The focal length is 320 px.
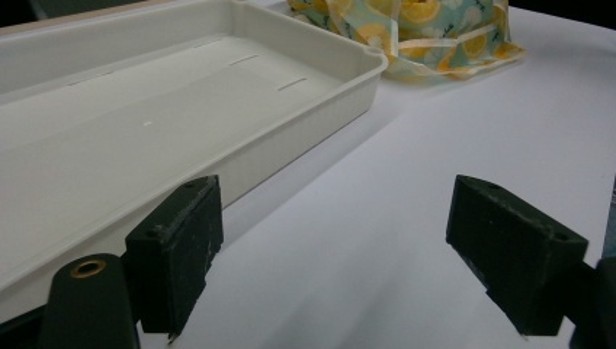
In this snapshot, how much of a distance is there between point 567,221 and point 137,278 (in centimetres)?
23.1

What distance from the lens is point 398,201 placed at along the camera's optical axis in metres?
0.193

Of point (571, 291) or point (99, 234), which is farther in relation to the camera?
point (99, 234)

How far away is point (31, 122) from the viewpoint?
223mm

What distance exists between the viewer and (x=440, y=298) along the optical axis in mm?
149

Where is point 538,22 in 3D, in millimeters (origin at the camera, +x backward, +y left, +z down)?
(-459, -337, -223)

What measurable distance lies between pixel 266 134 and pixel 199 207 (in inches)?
3.95

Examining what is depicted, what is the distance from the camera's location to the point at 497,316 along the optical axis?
0.145 meters

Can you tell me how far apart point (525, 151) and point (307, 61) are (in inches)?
7.79

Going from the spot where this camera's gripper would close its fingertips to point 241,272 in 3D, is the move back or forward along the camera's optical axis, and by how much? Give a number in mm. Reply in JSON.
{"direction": "forward", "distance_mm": 39}

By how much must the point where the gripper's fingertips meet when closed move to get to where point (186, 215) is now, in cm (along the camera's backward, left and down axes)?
(4.0, 3.8, 0.2)

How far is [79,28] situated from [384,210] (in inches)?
10.86

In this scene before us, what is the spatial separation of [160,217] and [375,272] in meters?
0.116

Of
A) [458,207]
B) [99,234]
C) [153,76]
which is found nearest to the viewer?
[458,207]

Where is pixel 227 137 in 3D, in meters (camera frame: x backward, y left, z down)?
(-0.226, 0.058, -0.027)

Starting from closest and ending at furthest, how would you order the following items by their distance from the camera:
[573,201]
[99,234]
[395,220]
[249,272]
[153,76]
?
[99,234] < [249,272] < [395,220] < [573,201] < [153,76]

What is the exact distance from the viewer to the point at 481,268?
8.6 cm

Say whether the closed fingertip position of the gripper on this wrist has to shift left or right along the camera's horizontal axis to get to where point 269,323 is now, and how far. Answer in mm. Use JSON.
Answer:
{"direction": "left", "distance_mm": 26}

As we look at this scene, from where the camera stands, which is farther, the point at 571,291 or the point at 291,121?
the point at 291,121

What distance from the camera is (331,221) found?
179mm

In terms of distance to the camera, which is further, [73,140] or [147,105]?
[147,105]

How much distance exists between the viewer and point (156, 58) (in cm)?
30.1

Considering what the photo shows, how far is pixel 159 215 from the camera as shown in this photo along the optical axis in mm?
72

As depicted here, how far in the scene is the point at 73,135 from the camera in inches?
8.52

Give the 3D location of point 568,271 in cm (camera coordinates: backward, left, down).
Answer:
(-6.7, -5.6, 2.1)

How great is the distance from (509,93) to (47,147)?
0.382 metres

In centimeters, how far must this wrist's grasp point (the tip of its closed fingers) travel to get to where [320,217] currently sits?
6.9
